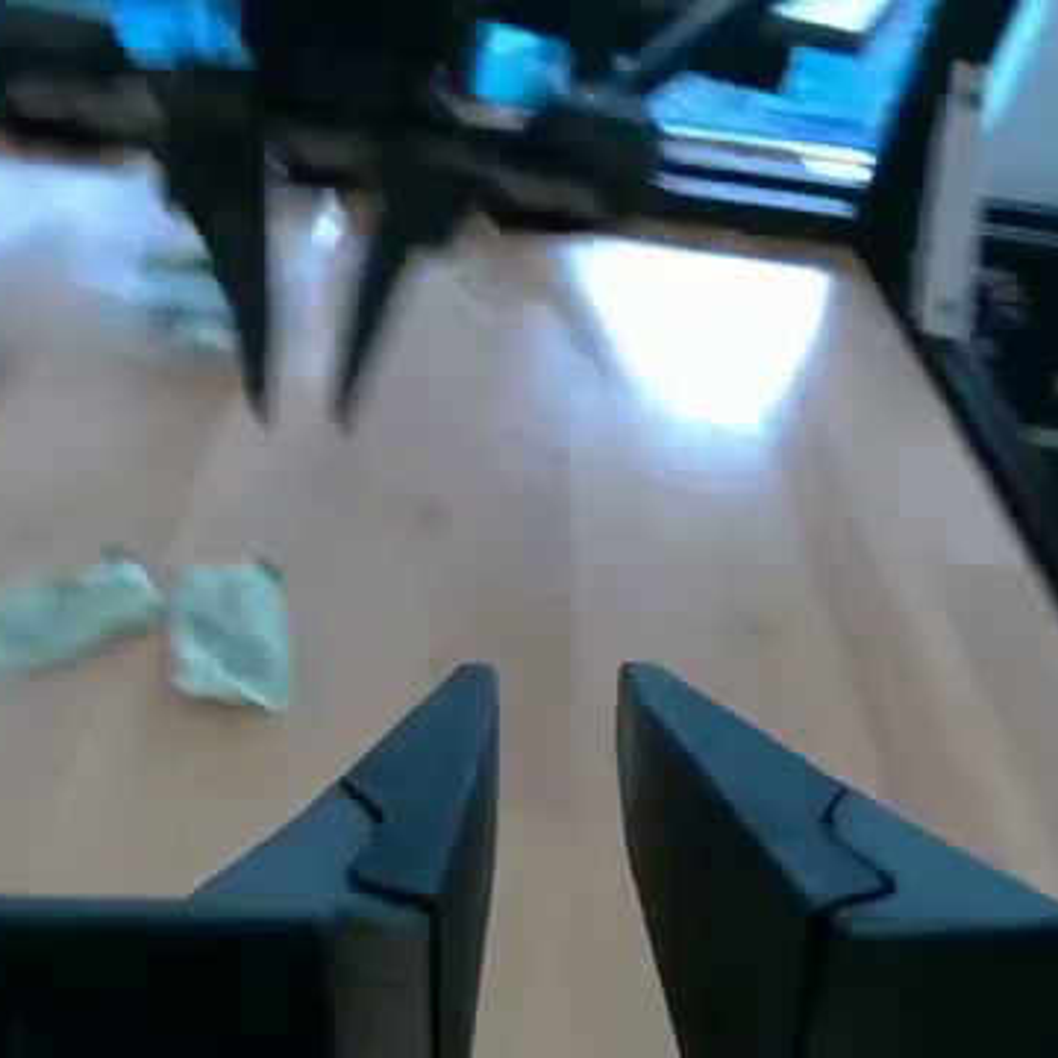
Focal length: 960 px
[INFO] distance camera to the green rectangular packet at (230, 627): 30.4 cm
